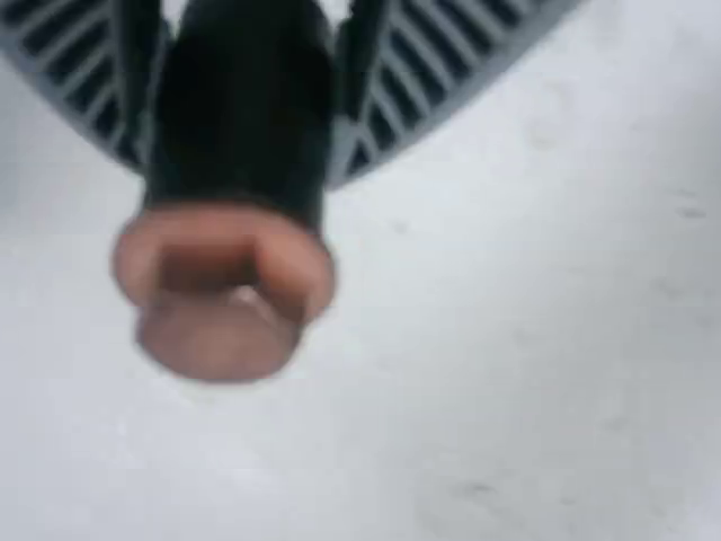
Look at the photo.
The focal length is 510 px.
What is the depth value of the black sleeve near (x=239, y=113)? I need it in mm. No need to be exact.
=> 103 millimetres.
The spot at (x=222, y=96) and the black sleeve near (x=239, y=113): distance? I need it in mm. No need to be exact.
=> 6 millimetres.
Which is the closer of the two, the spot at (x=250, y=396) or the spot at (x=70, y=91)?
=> The spot at (x=70, y=91).
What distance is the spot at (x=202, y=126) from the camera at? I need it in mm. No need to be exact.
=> 101 millimetres.
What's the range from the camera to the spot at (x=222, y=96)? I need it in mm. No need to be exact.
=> 104 millimetres.
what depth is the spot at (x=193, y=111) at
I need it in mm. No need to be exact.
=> 104 millimetres.
